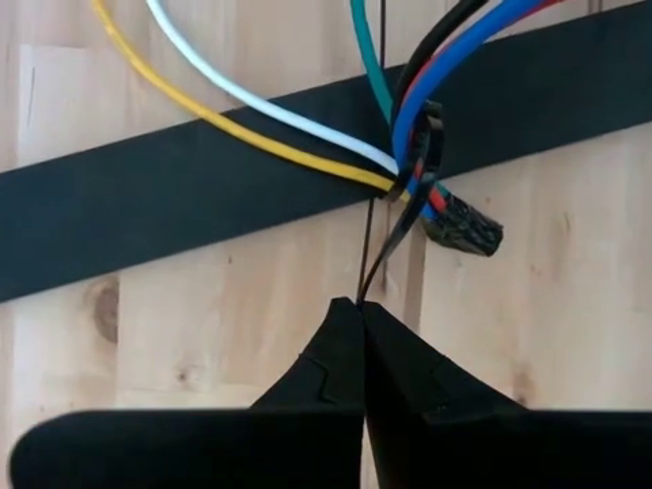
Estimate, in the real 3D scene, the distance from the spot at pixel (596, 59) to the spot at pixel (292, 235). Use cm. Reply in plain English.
From the spot at pixel (596, 59) to the spot at pixel (292, 235) it is 15.3cm.

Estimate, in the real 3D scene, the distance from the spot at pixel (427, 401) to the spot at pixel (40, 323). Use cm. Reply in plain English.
From the spot at pixel (427, 401) to the spot at pixel (40, 323) it is 18.7cm.

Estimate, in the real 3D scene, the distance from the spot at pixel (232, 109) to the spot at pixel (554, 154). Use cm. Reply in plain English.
From the spot at pixel (232, 109) to the spot at pixel (554, 154) it is 14.3cm.

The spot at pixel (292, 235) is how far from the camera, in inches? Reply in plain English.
Along the camera's viewing axis, the spot at pixel (292, 235) is 7.5in out.

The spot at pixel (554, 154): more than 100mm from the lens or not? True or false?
True.

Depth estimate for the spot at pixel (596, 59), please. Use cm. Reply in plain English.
The distance between the lens and the spot at pixel (596, 59) is 19.0cm.

